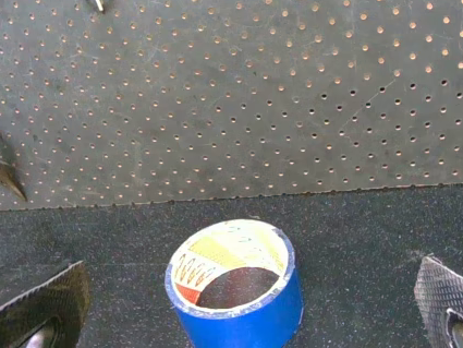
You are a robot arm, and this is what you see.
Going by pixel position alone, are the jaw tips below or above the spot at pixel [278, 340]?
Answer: The jaw tips appear above the spot at pixel [278, 340] in the image.
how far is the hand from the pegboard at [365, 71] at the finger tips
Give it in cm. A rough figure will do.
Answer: The pegboard at [365, 71] is 26 cm away.
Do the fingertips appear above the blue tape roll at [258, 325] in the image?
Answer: Yes.
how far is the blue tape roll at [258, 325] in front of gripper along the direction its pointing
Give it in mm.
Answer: About 68 mm.
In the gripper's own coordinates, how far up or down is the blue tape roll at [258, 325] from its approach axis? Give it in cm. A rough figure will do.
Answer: It's 12 cm down in the gripper's frame.
